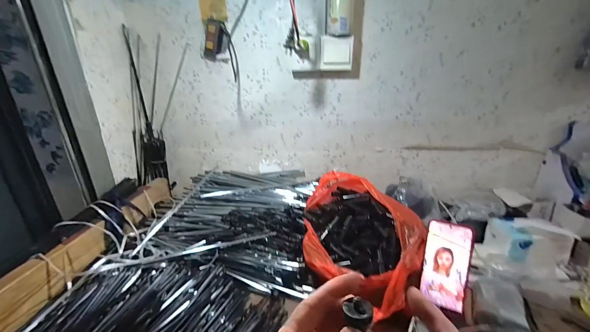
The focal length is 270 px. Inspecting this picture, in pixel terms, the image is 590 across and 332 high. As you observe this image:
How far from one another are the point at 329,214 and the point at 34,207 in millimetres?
938

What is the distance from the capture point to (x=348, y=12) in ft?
2.180

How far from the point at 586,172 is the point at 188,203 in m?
1.123

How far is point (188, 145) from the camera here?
3.102ft

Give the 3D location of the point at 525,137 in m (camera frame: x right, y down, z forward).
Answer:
(0.680, -0.083, 0.790)

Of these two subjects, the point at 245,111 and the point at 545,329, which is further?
the point at 245,111

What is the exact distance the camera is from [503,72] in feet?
2.390

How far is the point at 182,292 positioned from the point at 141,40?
0.739m

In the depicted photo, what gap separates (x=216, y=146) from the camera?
924 mm

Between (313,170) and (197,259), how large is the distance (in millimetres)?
446

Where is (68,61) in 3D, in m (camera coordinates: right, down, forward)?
(-0.532, -0.246, 0.629)

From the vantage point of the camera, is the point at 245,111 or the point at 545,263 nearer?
the point at 545,263

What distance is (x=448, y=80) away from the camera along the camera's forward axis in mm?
743

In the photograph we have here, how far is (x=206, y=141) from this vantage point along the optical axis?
933 mm

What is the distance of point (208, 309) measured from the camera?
0.517m

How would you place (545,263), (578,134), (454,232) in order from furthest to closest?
1. (578,134)
2. (545,263)
3. (454,232)

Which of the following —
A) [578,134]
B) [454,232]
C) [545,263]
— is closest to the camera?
[454,232]

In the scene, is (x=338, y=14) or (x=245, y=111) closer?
(x=338, y=14)

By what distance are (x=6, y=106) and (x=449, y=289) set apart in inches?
46.26

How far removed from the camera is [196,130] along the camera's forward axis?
3.006ft

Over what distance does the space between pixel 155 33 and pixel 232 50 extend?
0.241 m

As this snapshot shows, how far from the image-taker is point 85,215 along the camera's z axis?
0.673 metres

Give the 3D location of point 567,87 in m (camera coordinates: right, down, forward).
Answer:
(0.731, -0.212, 0.718)
